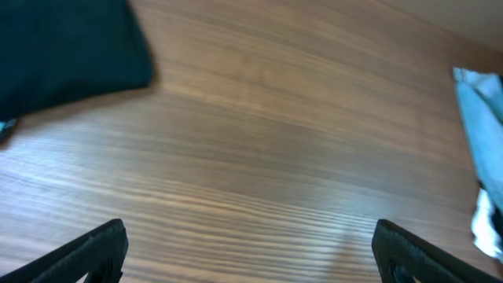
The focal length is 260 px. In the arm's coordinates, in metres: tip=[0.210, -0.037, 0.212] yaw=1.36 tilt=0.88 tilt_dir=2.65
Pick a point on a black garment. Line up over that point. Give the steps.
Black garment: pixel (74, 54)
Going straight down, the gripper lands at: (187, 239)
Error right in the image ~ -0.147 m
Error up in the image ~ 0.187 m
Image right, in the arm's axes = (cos(yaw), sin(yaw)) = (cos(1.36), sin(1.36)) = (0.209, 0.978)
Image up, in the arm's axes = (-sin(yaw), cos(yaw)) = (-0.978, 0.209)
Move = error right * image right + error up * image up = -0.147 * (0.209, 0.978) + 0.187 * (-0.978, 0.209) = (-0.214, -0.105) m
Target = tip + move = (0.210, -0.037) + (-0.214, -0.105) = (-0.004, -0.142) m
Distance to move = sqrt((-0.214)**2 + (-0.105)**2) = 0.238 m
Already lined up (within 0.02 m)? 0.238 >= 0.02, so no
